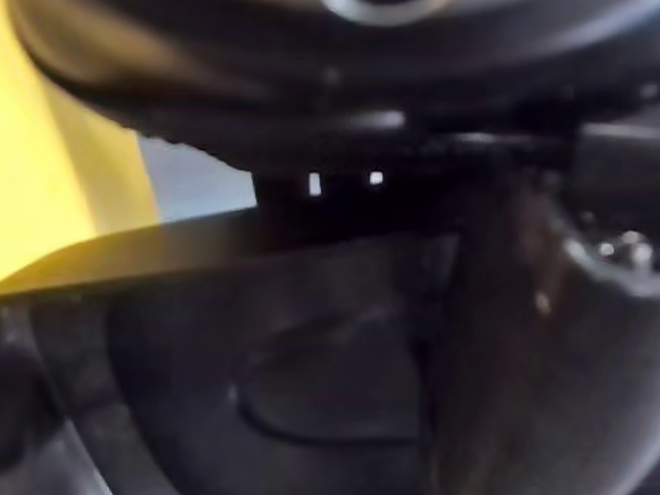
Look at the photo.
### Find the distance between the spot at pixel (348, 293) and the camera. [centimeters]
roughly 9.6 centimeters

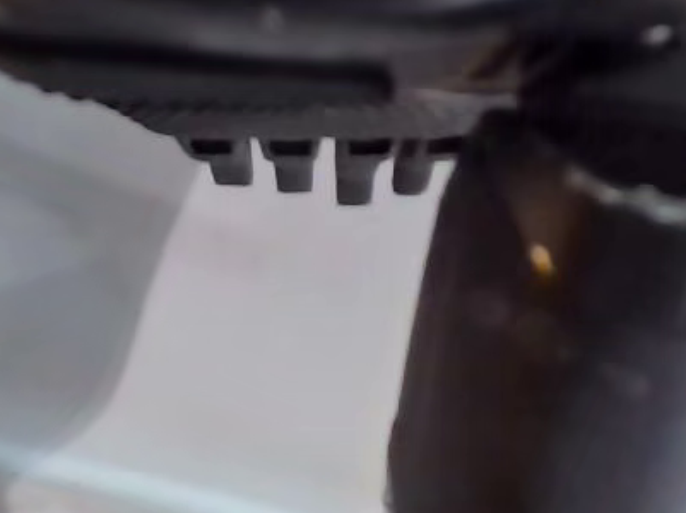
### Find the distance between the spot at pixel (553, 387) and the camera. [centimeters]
roughly 4.8 centimeters

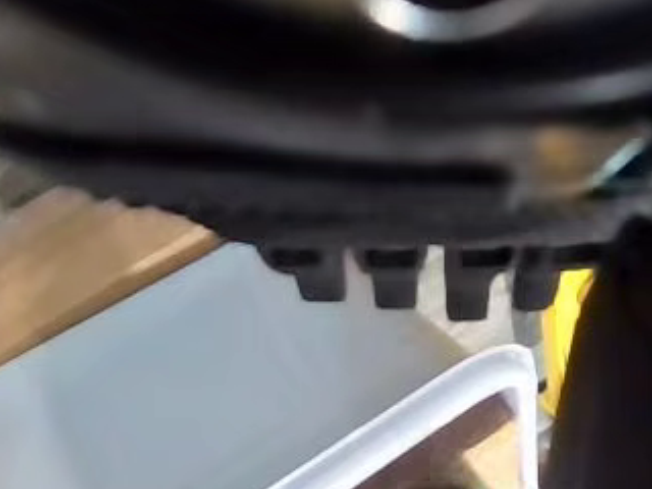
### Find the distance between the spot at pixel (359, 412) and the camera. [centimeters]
roughly 38.3 centimeters

